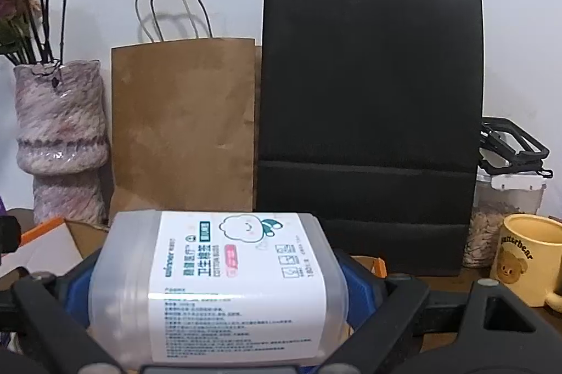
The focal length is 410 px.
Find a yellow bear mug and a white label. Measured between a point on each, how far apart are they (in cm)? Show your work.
Yellow bear mug: pixel (535, 251), depth: about 32.0 cm
White label: pixel (236, 283), depth: about 11.0 cm
Offset in the image plane: about 32.4 cm
Depth offset = 32.0 - 11.0 = 21.0 cm
Distance = sqrt(offset in the image plane^2 + depth offset^2) = sqrt(32.4^2 + 21.0^2) = 38.6 cm
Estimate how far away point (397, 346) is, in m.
0.067
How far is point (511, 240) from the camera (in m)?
0.349
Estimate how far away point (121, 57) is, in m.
0.544
